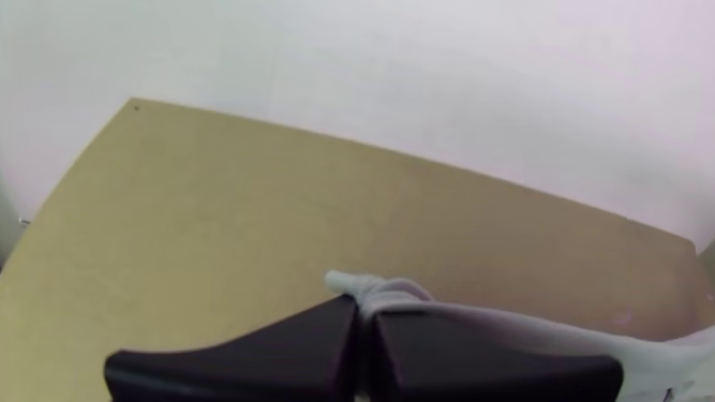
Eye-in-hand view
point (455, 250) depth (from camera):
16.0 in
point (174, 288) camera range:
11.0 in
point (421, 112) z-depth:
19.3 in
